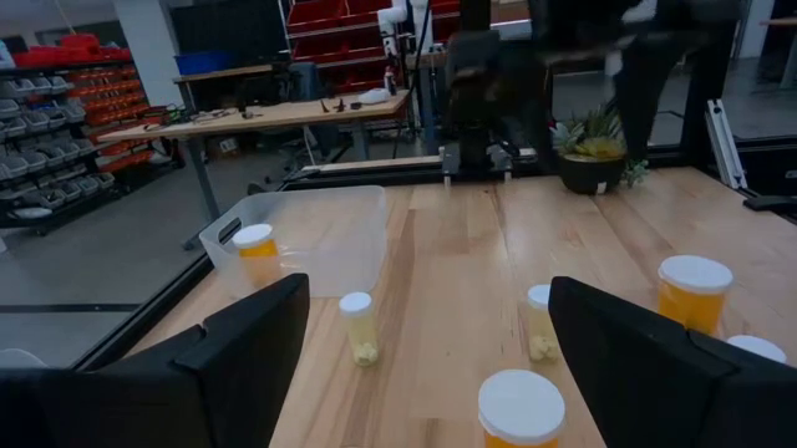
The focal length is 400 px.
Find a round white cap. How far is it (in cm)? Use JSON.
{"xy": [253, 235], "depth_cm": 44.9}
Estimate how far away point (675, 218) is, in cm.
51.6
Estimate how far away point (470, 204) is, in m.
0.636
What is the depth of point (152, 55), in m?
3.991
